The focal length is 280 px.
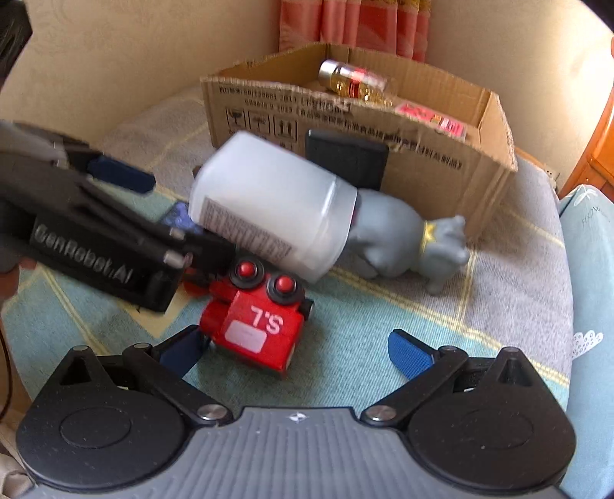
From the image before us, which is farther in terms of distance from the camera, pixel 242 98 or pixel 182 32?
pixel 182 32

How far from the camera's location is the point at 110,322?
0.505ft

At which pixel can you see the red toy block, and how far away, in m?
(255, 326), 0.128 m

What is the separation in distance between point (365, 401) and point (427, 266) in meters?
0.084

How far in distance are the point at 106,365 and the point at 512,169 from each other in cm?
21.9

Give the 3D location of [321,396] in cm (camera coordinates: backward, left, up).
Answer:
(-13.6, -1.3, -6.9)

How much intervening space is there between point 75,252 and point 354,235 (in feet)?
0.419

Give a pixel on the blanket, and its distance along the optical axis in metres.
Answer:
[383,319], 0.161 metres

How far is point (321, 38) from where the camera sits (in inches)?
17.34

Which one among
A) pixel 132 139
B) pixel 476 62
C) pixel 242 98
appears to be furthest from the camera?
pixel 476 62

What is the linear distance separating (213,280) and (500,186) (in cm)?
18.1

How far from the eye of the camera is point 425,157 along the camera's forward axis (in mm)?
159

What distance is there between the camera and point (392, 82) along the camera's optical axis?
0.896 ft

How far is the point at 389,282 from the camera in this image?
17.7cm

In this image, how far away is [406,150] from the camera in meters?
0.164

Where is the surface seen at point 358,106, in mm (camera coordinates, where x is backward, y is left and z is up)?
(-158, -39, 99)

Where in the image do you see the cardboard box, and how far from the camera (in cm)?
(422, 150), 15.7 cm

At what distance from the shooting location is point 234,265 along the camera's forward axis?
0.146m

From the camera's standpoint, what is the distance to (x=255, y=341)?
0.411ft

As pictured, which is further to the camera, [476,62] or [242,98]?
[476,62]
